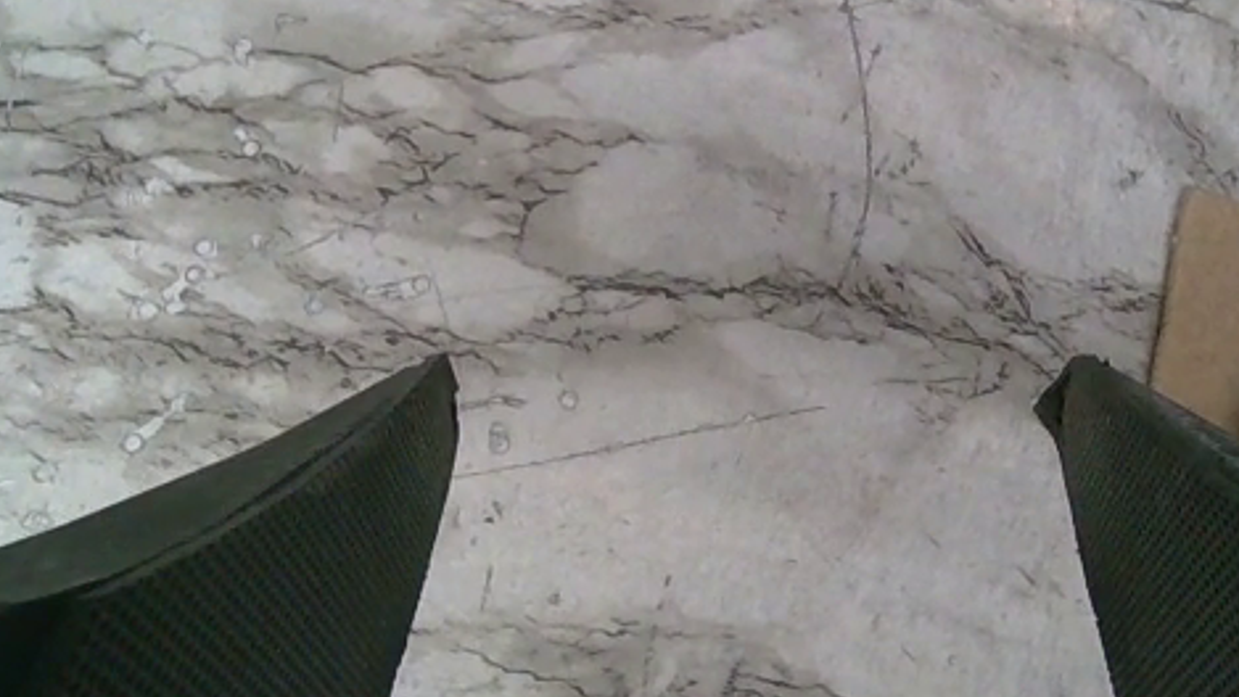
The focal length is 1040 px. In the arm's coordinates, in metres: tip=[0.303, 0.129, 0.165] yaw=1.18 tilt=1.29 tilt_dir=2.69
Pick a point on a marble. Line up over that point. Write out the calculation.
Marble: at (756, 91)
Where the gripper would land: (636, 546)
Error right in the picture: about 0.032 m
Error up in the picture: about 0.147 m
Picture right, in the arm's axes = (cos(yaw), sin(yaw)) = (cos(1.18), sin(1.18)) = (0.381, 0.925)
Picture up, in the arm's axes = (-sin(yaw), cos(yaw)) = (-0.925, 0.381)
Move = error right * picture right + error up * picture up = 0.032 * (0.381, 0.925) + 0.147 * (-0.925, 0.381) = (-0.124, 0.086) m
Goal = tip + move = (0.303, 0.129) + (-0.124, 0.086) = (0.179, 0.215) m
Distance to move = sqrt((-0.124)^2 + 0.086^2) = 0.151 m
Lined up to begin with (within 0.02 m)? 0.151 >= 0.02, so no
